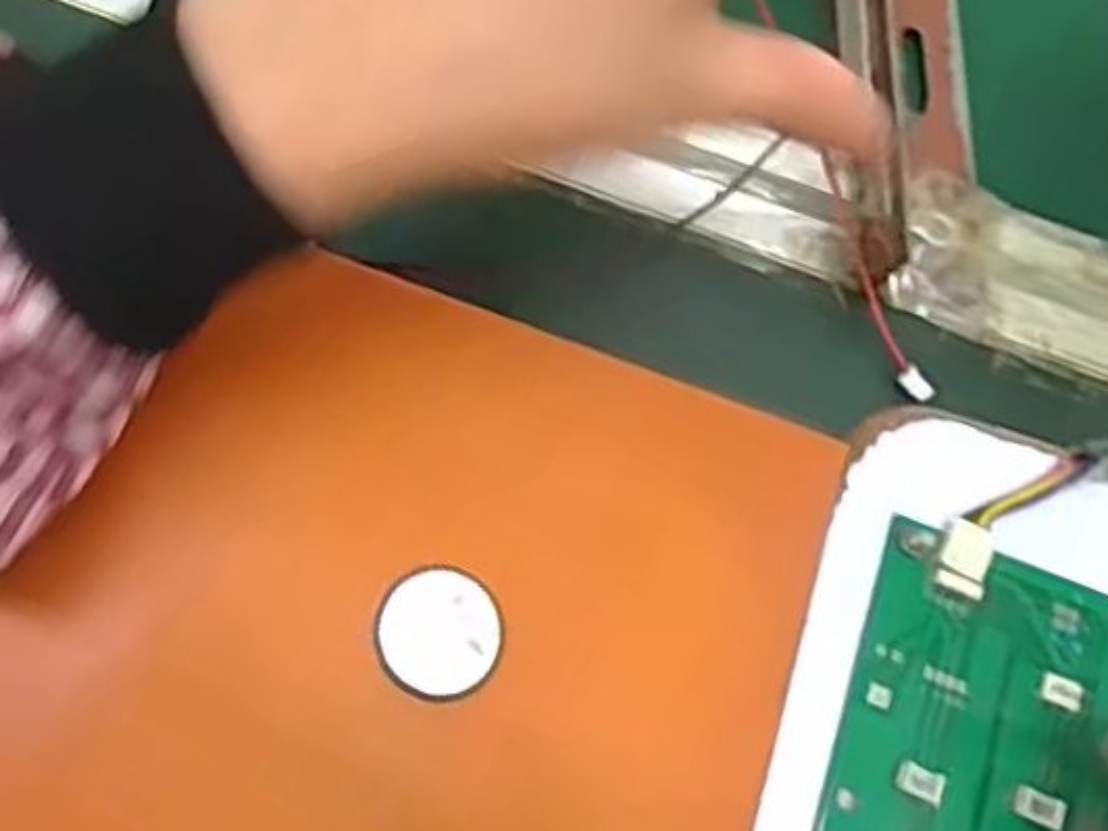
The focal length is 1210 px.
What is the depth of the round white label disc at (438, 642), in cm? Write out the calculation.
Edge pixels: (438, 566), (438, 703)
Physical size ≈ 3.2 cm
Size in pixels = 703 - 566 = 137 px
Depth = focal length * physical size / size in pixels = 1210 * 3.2 / 137 = 28.3 cm
